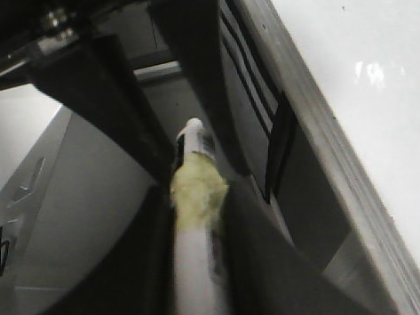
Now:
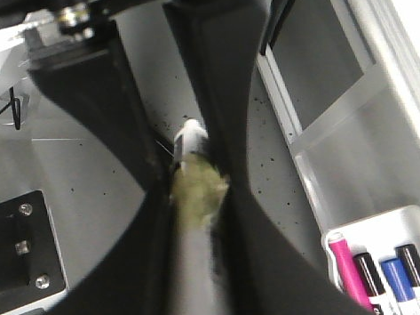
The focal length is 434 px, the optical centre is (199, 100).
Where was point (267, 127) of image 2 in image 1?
hidden
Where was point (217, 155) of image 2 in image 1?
moved
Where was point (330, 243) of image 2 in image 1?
out of view
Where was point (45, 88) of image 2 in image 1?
on the gripper
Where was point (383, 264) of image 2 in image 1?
out of view
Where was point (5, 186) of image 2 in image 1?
out of view
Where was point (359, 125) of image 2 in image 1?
[358, 284]
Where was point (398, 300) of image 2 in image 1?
out of view
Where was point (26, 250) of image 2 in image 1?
out of view
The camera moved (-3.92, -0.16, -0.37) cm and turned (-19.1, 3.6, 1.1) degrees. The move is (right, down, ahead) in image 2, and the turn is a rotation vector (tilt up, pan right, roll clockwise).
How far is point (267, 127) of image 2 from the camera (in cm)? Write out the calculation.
Same point in image 1: hidden, so can't triangulate
Depth ≈ 111.7 cm
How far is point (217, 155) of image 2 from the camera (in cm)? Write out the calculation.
Same point in image 1: it moved, so can't triangulate
Depth ≈ 13.2 cm
